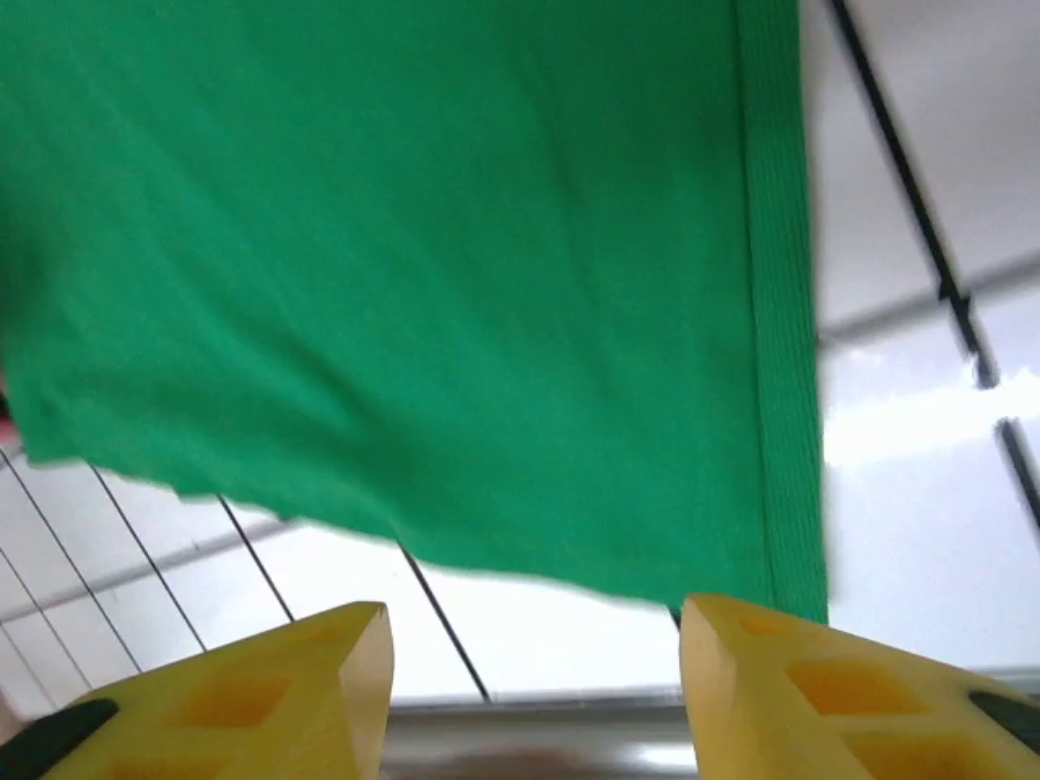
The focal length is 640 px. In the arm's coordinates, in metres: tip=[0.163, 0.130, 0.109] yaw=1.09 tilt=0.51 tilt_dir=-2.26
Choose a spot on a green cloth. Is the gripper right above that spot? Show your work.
Green cloth: at (434, 275)
Going straight down, the gripper lands at: (705, 406)
Offset right in the picture ~ -0.085 m
Offset up in the picture ~ 0.030 m
Picture right, in the arm's axes = (cos(yaw), sin(yaw)) = (cos(1.09), sin(1.09)) = (0.462, 0.887)
Picture up, in the arm's axes = (-sin(yaw), cos(yaw)) = (-0.887, 0.462)
Move = offset right * picture right + offset up * picture up = -0.085 * (0.462, 0.887) + 0.030 * (-0.887, 0.462) = (-0.066, -0.062) m
Target = tip + move = (0.163, 0.130) + (-0.066, -0.062) = (0.097, 0.068) m
Length of the move = sqrt((-0.066)**2 + (-0.062)**2) = 0.091 m
Lined up (within 0.02 m)? 0.091 >= 0.02, so no
